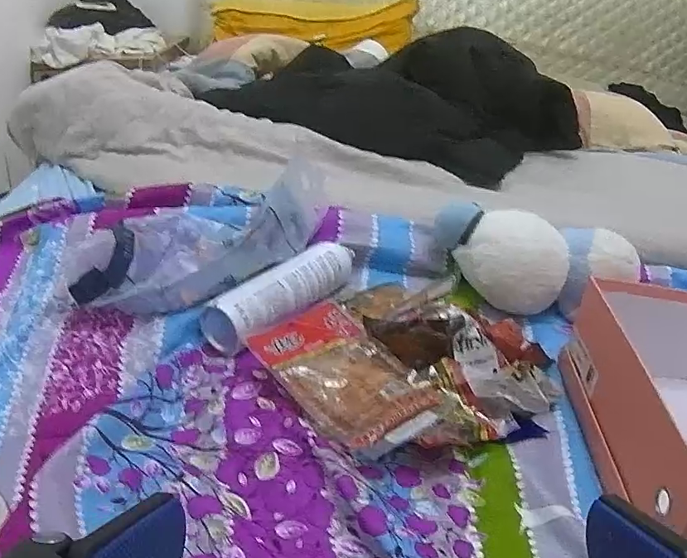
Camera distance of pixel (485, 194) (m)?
0.910 metres
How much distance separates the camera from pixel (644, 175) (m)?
1.078 metres
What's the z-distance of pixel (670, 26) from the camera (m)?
1.881 metres
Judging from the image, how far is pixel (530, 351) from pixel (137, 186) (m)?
0.587 metres
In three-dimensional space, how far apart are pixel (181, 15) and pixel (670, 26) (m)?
1.731 metres
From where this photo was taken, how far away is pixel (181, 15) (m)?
2.036 metres
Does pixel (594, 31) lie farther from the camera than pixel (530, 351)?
yep
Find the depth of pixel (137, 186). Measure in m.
0.864 metres
